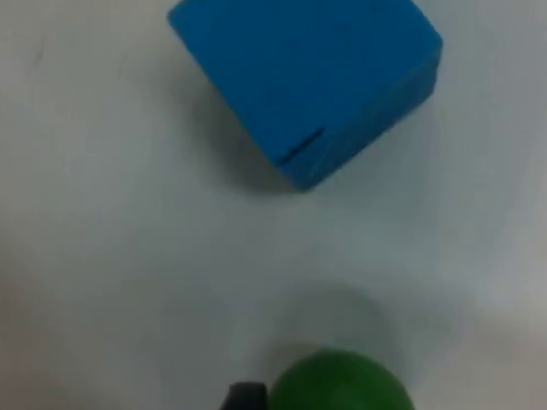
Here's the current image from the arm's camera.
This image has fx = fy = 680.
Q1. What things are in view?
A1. A blue block, a green rounded object and a small black piece are in view on a pale surface.

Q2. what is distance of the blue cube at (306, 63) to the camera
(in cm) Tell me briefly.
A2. The depth of the blue cube at (306, 63) is 16.6 centimetres.

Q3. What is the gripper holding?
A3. Unclear, possibly a green rounded object

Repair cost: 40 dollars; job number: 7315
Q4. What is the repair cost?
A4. 40 dollars

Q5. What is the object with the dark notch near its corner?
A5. It is a blue block.

